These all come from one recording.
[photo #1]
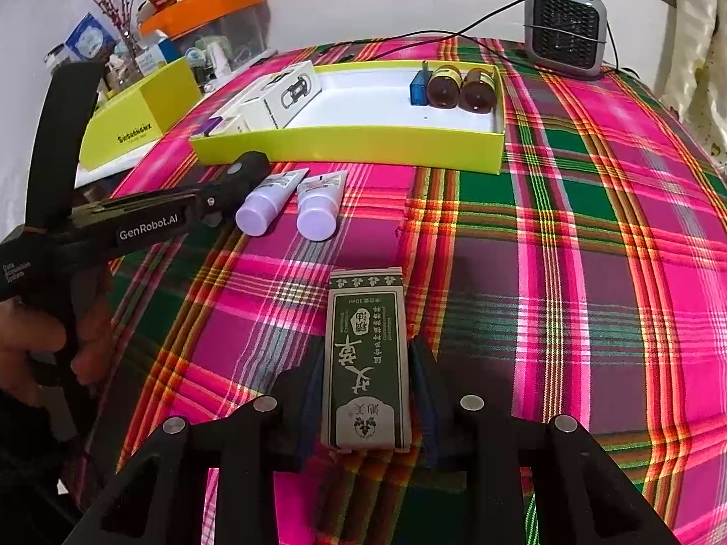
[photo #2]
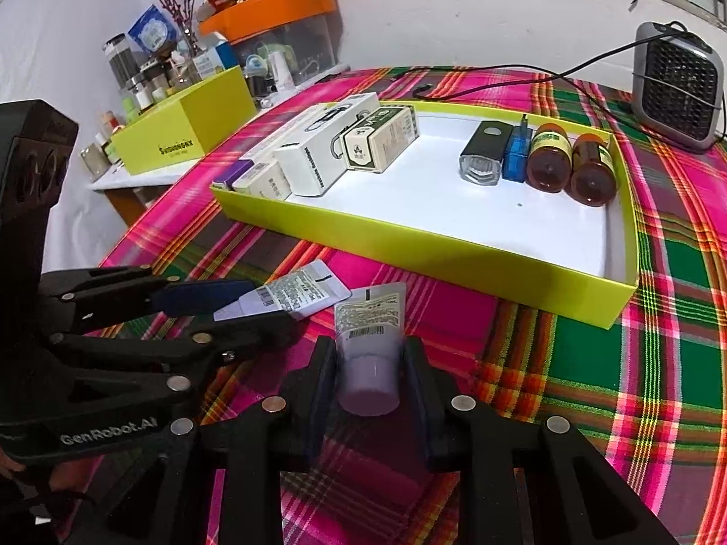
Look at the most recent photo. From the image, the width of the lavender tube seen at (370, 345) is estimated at 0.9 in.
